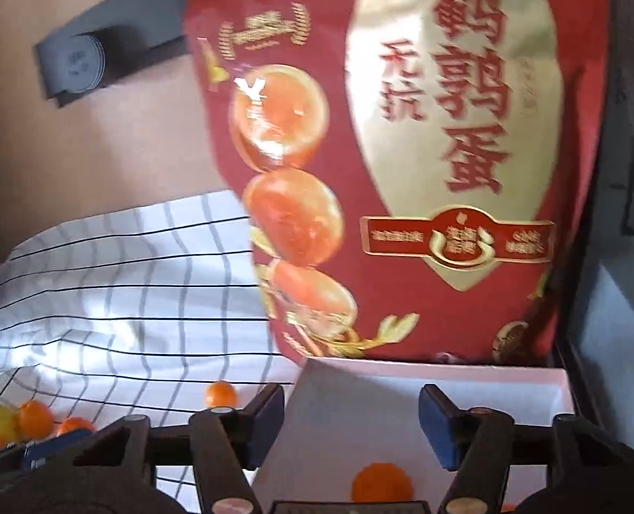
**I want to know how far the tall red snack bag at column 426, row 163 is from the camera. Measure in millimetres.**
Approx. 214 millimetres.

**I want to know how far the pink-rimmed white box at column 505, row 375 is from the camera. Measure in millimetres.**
Approx. 245 millimetres.

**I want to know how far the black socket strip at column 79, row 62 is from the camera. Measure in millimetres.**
Approx. 296 millimetres.

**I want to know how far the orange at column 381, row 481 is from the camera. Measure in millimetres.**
Approx. 224 millimetres.

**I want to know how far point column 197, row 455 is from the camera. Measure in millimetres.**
Approx. 71 millimetres.

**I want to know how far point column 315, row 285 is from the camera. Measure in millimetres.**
Approx. 284 millimetres.

